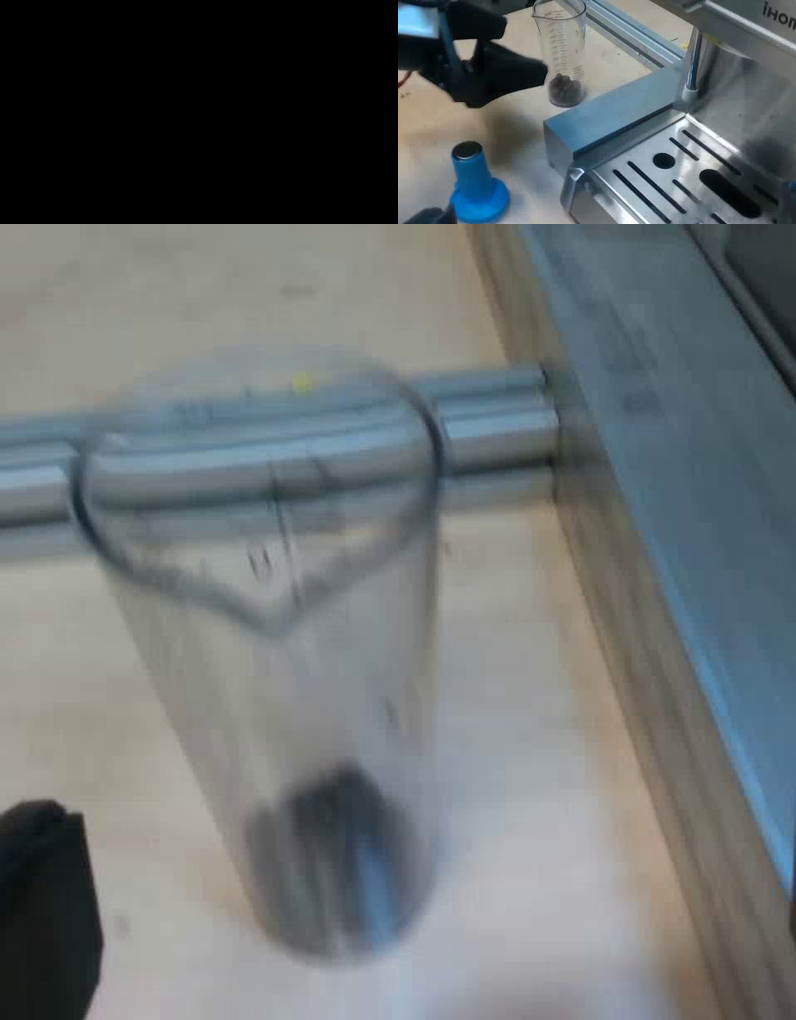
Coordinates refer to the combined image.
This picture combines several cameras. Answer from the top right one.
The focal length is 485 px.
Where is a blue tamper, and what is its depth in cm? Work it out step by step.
Position in the image: (476, 185)
Endpoints: (454, 183), (504, 183)
Apparent size = 504 - 454 = 50 px
Actual size: about 4.3 cm
Distance = focal length * actual size / apparent size = 485 * 4.3 / 50 = 41.7 cm
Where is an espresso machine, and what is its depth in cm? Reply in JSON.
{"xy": [791, 28], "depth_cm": 18.9}
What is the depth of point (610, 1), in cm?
72.4
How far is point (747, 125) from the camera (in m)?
0.39
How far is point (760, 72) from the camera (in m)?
0.36
